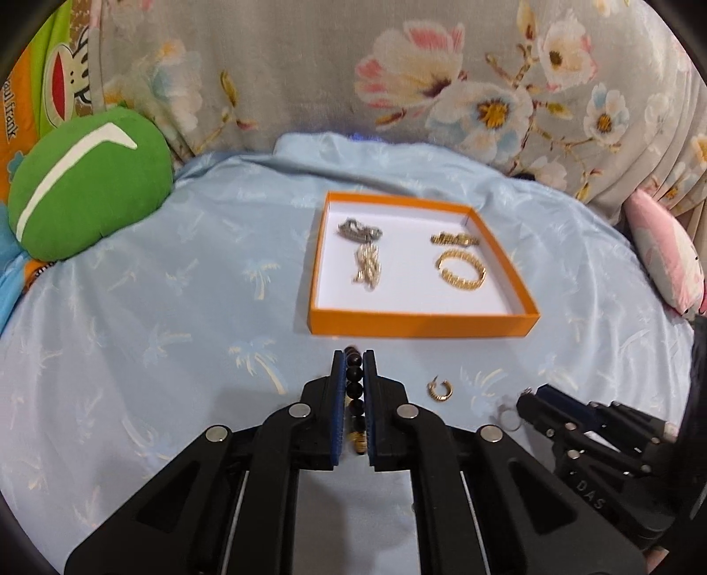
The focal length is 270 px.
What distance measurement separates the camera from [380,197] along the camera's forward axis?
34.3 cm

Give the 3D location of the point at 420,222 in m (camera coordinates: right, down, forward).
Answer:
(0.091, -0.087, 0.355)

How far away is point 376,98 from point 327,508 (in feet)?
1.706

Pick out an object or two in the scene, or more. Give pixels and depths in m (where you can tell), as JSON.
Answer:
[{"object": "green cushion", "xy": [89, 186]}, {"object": "orange tray", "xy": [420, 325], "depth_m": 0.205}, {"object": "dark bead bracelet", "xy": [355, 389]}]

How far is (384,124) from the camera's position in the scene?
421 mm

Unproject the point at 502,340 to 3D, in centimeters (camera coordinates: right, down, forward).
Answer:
(13.8, 5.0, 22.2)

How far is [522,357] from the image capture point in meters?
0.208

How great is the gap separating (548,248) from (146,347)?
51.7 centimetres

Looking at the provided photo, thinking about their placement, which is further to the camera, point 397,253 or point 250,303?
point 397,253

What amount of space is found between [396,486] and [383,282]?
18.4cm

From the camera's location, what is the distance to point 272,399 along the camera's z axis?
168mm

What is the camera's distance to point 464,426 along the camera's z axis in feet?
0.531

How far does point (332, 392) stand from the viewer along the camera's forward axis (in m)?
0.088

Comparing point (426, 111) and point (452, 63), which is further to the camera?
point (426, 111)

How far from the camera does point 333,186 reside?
0.390 meters

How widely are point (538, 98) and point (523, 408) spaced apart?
0.534m

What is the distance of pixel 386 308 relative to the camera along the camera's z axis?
241mm

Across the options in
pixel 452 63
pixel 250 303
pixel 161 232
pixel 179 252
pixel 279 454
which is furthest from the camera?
pixel 452 63
